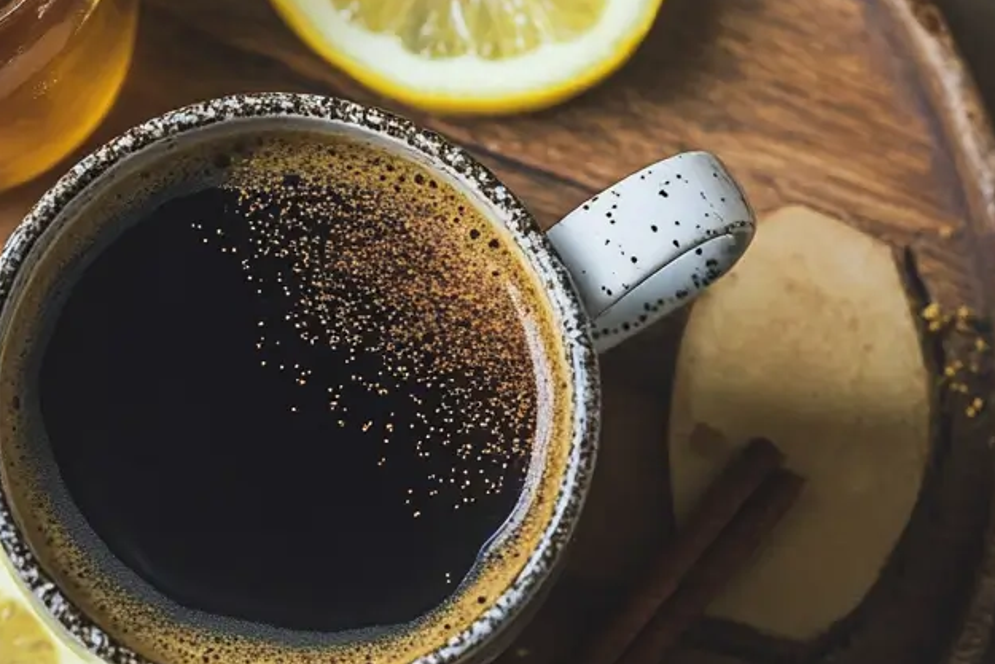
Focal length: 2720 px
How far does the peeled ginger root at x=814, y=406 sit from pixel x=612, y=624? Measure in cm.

4.7 centimeters

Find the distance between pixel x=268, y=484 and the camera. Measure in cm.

40.2 centimeters

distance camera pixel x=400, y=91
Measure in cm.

42.6 centimeters

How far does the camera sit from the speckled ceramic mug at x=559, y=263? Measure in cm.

36.8 centimeters

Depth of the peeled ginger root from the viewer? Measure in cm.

42.2 centimeters

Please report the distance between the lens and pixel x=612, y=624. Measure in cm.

41.6 centimeters

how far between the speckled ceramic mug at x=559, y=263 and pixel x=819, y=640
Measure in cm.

8.8 centimeters

